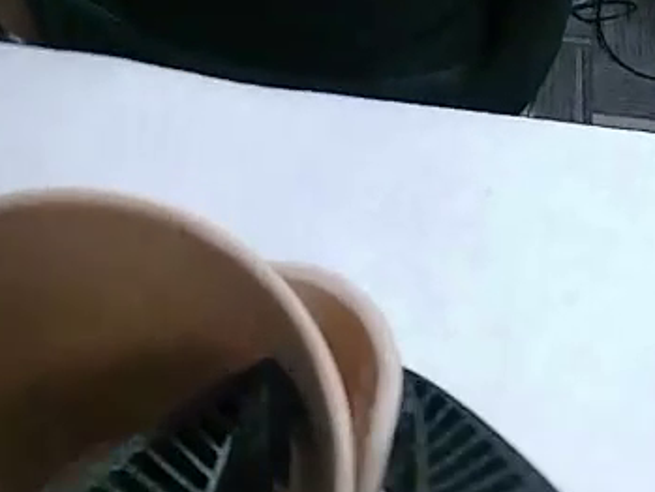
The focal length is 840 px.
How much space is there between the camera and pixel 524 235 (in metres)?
0.264

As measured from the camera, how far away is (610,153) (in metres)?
0.275

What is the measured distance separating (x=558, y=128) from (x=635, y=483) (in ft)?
0.375

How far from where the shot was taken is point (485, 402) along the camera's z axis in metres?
0.243

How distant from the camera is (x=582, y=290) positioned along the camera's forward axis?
0.257 metres

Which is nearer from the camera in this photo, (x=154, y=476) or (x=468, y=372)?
(x=154, y=476)

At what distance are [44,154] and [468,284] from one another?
0.143m

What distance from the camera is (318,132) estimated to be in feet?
0.919

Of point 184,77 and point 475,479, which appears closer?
point 475,479

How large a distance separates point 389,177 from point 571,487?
0.108m

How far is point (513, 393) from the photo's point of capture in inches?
9.62

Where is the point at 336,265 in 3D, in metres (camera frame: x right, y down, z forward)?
(0.003, 0.006, 0.261)

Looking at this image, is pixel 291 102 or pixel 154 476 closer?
pixel 154 476

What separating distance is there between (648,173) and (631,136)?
0.56 inches

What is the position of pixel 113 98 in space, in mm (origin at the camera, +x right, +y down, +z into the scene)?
(-72, -50, 286)

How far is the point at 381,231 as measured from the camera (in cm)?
26.5

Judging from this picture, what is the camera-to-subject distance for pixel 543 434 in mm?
239

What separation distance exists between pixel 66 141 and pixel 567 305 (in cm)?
16.8

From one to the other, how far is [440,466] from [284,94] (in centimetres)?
20.0

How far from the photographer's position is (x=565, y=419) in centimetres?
24.1

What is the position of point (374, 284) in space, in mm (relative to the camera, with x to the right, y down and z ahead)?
(14, 12, 258)
